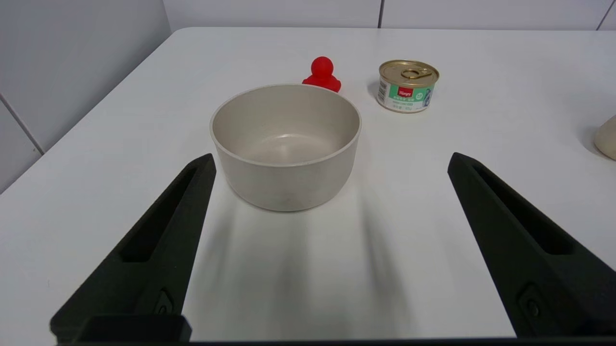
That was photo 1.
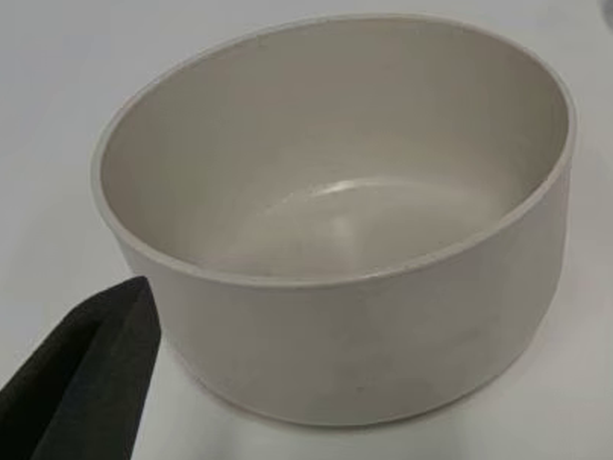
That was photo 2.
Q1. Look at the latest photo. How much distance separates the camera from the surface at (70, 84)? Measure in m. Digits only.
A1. 0.400

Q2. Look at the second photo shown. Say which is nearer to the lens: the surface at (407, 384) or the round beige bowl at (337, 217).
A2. surface at (407, 384)

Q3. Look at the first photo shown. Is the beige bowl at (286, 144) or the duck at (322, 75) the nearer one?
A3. beige bowl

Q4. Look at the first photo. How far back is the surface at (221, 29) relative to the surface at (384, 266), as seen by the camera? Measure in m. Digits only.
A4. 0.359

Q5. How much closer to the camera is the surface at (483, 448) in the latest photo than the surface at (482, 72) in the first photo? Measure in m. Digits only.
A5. 0.211

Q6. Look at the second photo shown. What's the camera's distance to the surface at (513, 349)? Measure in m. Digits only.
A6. 0.233

